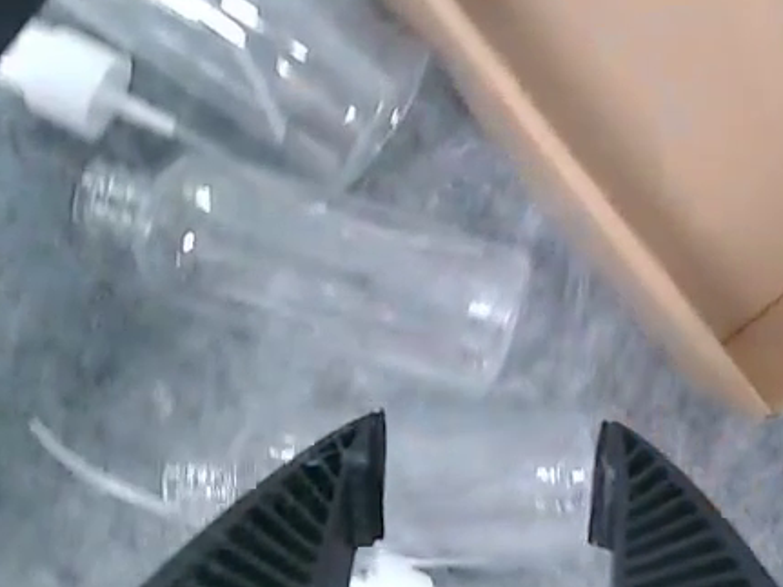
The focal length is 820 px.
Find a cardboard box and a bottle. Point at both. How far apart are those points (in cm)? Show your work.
Cardboard box: at (773, 100), depth ≈ 25.4 cm
Bottle: at (347, 278), depth ≈ 24.4 cm
Difference across the image ≈ 14.1 cm
Depth difference = 25.4 − 24.4 = 1.0 cm
Distance = √(difference across the image² + depth difference²) = √(14.1² + 1.0²) = 14.1 cm
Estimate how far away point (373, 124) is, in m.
0.24
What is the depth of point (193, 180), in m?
0.24
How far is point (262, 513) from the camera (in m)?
0.10
